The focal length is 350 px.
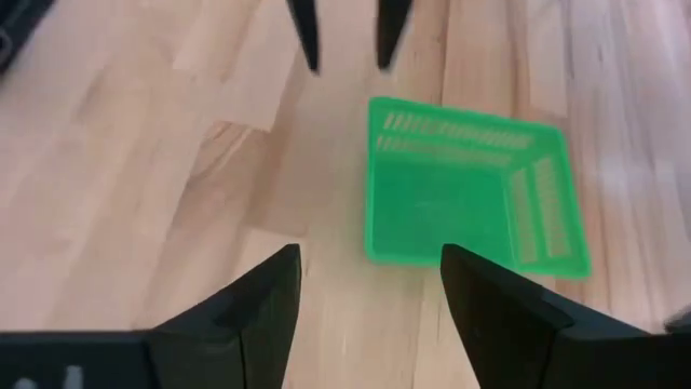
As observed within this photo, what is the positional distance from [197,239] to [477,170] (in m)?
0.233

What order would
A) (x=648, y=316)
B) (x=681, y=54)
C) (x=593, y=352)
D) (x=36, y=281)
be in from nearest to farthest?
(x=593, y=352), (x=36, y=281), (x=648, y=316), (x=681, y=54)

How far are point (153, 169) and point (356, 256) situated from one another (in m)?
0.159

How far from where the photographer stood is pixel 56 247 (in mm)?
219

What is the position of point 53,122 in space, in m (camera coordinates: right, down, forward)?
(-0.205, -0.053, 0.246)

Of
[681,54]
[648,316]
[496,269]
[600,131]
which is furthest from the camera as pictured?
[681,54]

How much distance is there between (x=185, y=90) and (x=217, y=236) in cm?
12.3

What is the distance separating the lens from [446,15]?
1.210 ft

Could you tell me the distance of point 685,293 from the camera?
30.3cm

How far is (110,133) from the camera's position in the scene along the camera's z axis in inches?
9.91

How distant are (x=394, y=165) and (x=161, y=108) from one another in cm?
18.8

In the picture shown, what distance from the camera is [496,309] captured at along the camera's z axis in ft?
0.248

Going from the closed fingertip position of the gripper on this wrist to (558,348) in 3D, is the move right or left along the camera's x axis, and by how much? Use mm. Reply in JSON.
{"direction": "right", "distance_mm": 26}

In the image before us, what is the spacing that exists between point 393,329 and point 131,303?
17.1 centimetres

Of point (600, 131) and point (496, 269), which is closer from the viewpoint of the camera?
point (496, 269)

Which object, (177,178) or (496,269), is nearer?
(496,269)

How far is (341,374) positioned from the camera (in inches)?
8.89

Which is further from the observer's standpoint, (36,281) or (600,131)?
(600,131)

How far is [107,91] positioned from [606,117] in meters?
0.465

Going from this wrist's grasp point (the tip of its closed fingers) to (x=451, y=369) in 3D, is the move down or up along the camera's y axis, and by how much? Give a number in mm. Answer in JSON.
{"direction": "down", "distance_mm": 100}

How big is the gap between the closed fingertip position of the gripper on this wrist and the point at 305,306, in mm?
143

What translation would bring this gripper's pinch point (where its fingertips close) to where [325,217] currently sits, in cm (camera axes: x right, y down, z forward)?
(-2.3, -0.3, 15.2)

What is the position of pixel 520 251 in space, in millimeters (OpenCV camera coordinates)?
(145, 44, 283)

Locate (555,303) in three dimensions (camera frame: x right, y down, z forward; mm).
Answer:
(41, 21, 67)

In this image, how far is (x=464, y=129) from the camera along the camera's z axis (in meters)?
0.270

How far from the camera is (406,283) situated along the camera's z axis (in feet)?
0.839

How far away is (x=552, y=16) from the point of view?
1.330 ft
